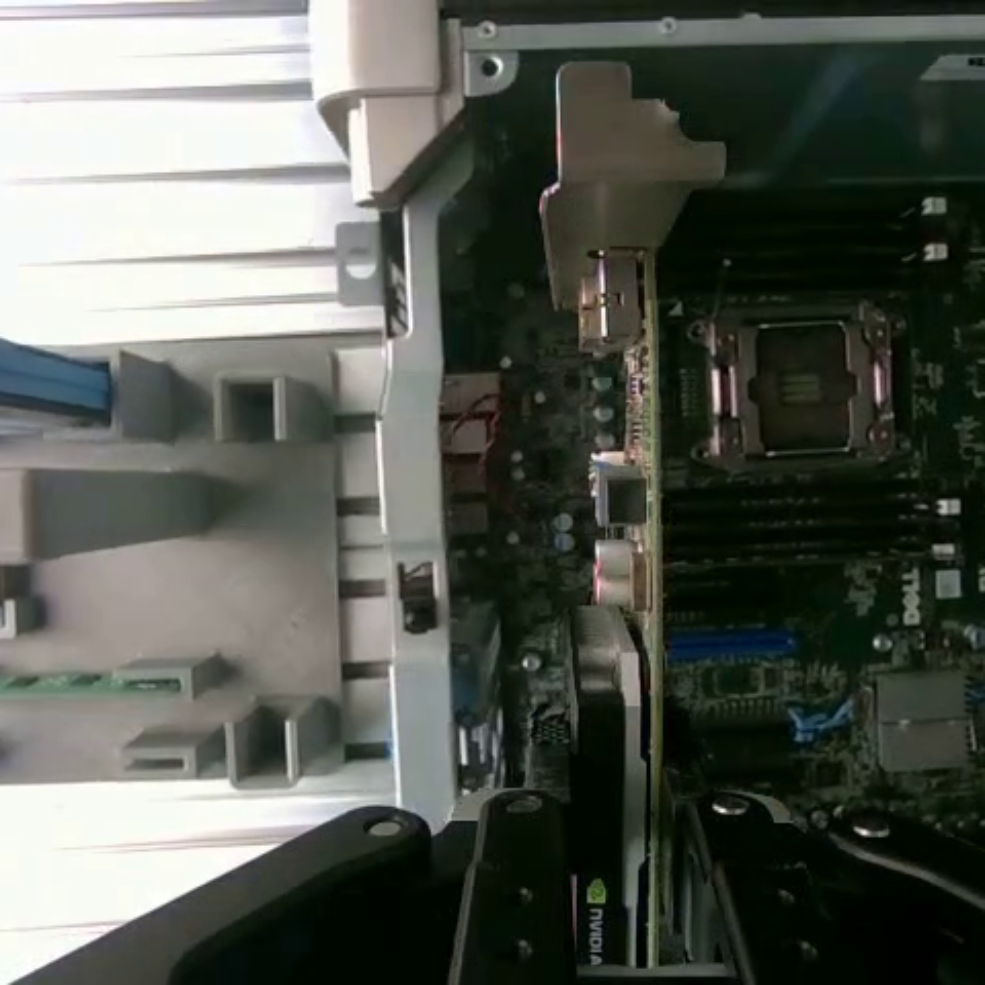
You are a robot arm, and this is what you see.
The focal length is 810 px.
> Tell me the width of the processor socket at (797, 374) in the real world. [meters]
0.084 m
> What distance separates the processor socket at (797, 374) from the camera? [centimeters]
37.2 cm
